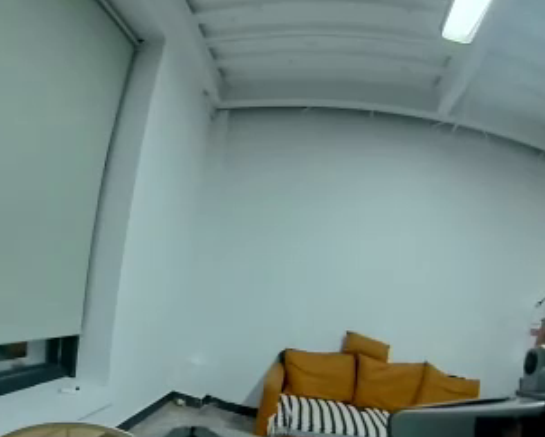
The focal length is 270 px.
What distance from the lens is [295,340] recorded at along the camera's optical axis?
79.66 inches

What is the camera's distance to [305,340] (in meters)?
2.021

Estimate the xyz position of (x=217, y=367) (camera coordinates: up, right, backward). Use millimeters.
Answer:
(-1205, -405, -1964)

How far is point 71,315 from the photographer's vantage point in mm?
1040

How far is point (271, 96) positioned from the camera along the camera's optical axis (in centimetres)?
246.0

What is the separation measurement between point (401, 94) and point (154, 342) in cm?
279.4

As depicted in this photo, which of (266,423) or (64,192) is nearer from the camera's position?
(64,192)

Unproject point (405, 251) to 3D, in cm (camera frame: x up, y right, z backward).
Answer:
(-22.4, 106.1, -220.0)

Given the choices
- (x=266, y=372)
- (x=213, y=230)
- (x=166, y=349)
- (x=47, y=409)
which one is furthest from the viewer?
(x=213, y=230)

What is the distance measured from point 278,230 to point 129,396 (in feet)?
5.463

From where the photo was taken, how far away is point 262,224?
229.1cm

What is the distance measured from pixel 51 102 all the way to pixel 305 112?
6.736 feet

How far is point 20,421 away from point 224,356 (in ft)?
5.287

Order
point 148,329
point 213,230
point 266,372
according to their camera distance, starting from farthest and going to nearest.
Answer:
point 213,230 > point 266,372 > point 148,329

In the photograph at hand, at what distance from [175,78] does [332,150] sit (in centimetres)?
136.4

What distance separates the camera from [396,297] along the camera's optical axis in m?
2.101

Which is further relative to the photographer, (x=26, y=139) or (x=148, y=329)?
(x=148, y=329)

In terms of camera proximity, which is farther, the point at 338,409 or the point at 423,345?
the point at 423,345

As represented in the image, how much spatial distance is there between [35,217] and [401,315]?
96.31 inches

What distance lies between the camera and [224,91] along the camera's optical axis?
8.222ft

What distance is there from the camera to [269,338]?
2.030 metres

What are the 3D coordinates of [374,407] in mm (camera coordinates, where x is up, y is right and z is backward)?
(-1237, 793, -1634)

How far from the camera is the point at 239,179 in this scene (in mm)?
2414
